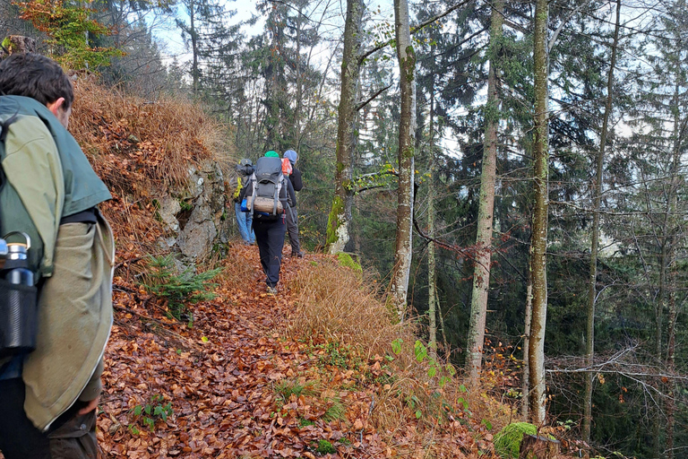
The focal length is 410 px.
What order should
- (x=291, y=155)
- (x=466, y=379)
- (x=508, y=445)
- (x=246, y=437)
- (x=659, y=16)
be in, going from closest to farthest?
(x=246, y=437) < (x=508, y=445) < (x=466, y=379) < (x=291, y=155) < (x=659, y=16)

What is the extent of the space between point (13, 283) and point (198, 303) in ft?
14.3

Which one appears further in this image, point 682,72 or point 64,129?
point 682,72

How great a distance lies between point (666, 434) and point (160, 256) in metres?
16.7

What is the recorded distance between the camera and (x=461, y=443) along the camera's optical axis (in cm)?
407

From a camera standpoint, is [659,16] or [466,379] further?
[659,16]

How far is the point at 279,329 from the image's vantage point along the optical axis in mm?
5094

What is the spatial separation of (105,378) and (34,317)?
8.07ft

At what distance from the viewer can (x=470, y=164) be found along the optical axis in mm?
15180

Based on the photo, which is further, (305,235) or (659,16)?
(305,235)

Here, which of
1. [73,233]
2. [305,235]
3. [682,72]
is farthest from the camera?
[305,235]

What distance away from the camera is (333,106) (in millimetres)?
18375

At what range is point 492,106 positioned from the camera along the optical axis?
1216 centimetres

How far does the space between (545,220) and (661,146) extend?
8.68 meters

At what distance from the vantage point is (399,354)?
4.84 m

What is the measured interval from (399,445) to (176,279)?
322 cm

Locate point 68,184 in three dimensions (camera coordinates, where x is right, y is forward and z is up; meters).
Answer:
(-0.97, 1.43, 0.16)

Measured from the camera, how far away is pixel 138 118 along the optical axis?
6617mm

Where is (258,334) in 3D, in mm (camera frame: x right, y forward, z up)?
(-1062, 5039, -1307)

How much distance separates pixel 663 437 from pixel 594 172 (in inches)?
396

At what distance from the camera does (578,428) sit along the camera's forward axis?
12094 mm

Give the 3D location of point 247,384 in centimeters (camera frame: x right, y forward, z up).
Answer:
(-94, 395, -150)

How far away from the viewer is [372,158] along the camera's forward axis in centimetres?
2058
